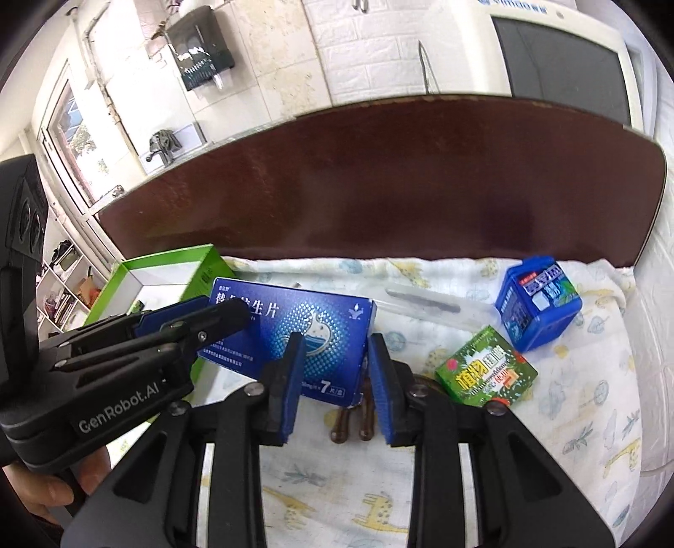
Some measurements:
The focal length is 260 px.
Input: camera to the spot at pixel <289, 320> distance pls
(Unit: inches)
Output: 5.2 in
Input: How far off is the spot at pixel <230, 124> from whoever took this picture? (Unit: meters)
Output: 0.666 m
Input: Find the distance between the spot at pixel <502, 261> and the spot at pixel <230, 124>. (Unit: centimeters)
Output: 82.6 cm
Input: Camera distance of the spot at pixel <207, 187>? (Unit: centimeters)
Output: 23.0 cm
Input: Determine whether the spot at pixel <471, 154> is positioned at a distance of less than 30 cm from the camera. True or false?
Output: true
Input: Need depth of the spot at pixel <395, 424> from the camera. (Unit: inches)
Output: 2.6 in
